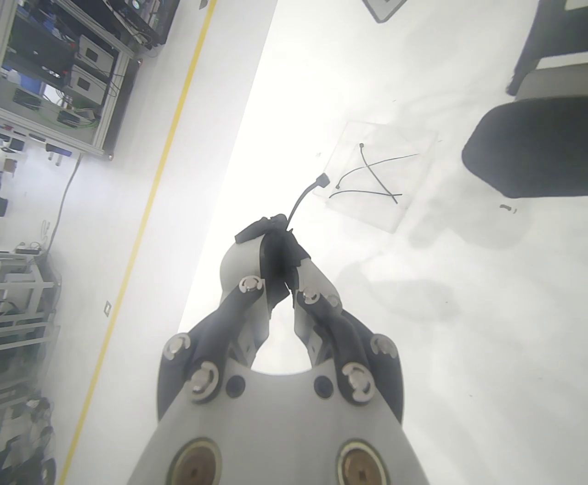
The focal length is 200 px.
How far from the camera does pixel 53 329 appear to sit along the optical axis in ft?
8.34

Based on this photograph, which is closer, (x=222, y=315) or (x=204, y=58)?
(x=222, y=315)

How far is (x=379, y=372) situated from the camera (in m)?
0.07

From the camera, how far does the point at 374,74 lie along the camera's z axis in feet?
0.90

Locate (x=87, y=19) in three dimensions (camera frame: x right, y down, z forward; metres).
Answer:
(-1.980, -2.242, 2.072)

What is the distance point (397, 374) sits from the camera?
2.60 inches

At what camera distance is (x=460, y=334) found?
0.620ft

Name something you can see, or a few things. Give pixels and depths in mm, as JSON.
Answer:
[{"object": "equipment rack", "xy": [59, 68], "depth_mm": 2089}]

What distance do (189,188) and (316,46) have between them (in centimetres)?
152.0

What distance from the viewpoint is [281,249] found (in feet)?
0.42

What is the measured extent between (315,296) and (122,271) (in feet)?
8.03

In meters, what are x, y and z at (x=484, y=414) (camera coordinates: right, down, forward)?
(0.171, 0.147, 0.173)

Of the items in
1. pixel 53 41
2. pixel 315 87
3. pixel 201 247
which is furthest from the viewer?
pixel 53 41

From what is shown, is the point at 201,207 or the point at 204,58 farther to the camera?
the point at 204,58

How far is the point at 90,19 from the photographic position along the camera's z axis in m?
2.08

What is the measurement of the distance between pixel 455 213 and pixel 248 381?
24.3 cm

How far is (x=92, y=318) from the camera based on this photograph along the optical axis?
2.13m

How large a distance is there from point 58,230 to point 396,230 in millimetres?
4523
